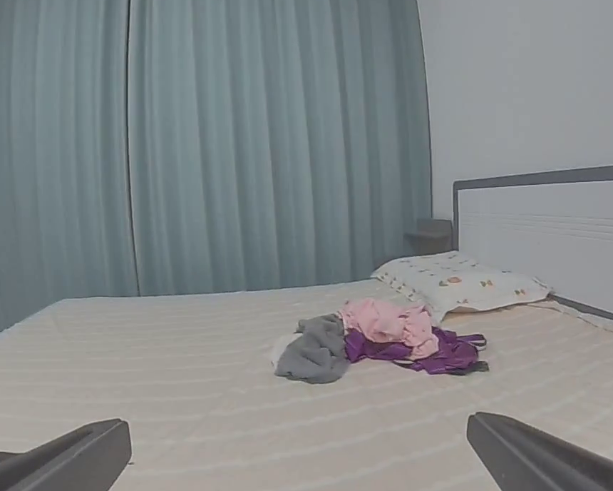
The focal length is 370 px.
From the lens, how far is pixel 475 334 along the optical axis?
91.5cm

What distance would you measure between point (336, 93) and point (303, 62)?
0.818 feet

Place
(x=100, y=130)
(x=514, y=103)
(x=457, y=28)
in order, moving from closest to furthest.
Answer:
(x=514, y=103) < (x=457, y=28) < (x=100, y=130)

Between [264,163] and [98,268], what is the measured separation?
107.4 cm

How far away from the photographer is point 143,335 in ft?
3.58

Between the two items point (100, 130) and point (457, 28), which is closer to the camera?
point (457, 28)

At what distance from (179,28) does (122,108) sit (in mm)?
540

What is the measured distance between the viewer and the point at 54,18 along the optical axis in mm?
1640

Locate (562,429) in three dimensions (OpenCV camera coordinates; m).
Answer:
(0.419, 0.297, 0.496)

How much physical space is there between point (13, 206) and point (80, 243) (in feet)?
1.58

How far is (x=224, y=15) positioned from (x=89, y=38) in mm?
775

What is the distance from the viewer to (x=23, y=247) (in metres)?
1.75

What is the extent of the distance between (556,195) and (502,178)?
321mm

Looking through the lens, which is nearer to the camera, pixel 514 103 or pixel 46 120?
pixel 514 103

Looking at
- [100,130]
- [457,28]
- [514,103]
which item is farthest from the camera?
[100,130]

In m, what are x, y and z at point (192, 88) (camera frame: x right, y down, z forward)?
(-0.602, -0.830, 1.817)

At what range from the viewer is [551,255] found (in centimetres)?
113.9

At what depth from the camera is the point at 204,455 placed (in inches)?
20.55

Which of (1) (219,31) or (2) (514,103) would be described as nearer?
(2) (514,103)

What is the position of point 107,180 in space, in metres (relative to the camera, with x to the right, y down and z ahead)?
(-1.055, -0.343, 1.798)

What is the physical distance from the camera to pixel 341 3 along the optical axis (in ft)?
6.17

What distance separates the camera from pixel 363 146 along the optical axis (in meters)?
2.00

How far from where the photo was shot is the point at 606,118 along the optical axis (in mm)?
879
